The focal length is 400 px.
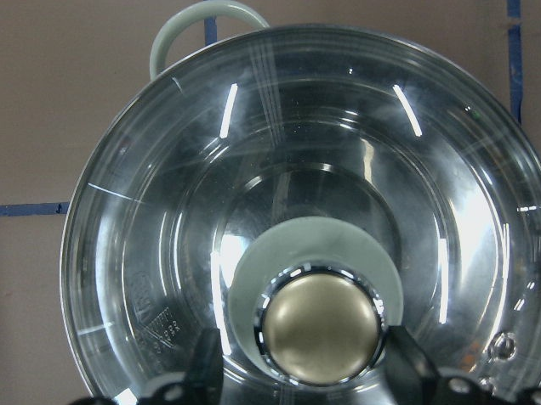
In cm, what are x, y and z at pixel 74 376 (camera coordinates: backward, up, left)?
(-34.2, -15.1, 17.0)

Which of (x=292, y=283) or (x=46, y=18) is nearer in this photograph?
(x=292, y=283)

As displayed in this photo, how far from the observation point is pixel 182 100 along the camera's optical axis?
0.628 feet

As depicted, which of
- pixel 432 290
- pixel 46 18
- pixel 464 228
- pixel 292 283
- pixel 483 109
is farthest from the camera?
pixel 46 18

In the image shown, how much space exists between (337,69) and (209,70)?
0.061m

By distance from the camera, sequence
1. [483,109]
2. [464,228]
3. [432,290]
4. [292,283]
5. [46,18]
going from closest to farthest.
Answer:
[292,283] → [483,109] → [464,228] → [432,290] → [46,18]

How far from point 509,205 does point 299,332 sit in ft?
0.441

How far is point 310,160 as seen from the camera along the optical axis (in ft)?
0.877

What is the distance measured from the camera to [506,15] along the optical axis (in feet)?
1.008

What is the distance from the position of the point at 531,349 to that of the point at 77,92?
36.0 cm

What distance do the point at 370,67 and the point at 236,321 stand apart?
0.430 feet

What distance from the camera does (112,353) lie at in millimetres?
202

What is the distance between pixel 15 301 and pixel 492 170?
0.377 meters

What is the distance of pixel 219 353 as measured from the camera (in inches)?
5.23

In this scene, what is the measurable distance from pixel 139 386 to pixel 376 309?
5.72 inches

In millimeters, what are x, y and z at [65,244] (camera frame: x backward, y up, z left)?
(-188, -20, 97)

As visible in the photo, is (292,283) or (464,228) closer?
(292,283)

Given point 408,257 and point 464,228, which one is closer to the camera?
point 464,228

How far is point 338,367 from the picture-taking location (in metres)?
0.126

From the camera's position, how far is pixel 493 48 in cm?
30.9

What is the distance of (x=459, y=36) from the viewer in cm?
31.0

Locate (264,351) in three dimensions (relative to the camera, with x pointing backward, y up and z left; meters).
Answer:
(-0.131, -0.049, 0.002)

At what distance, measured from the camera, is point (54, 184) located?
336 mm
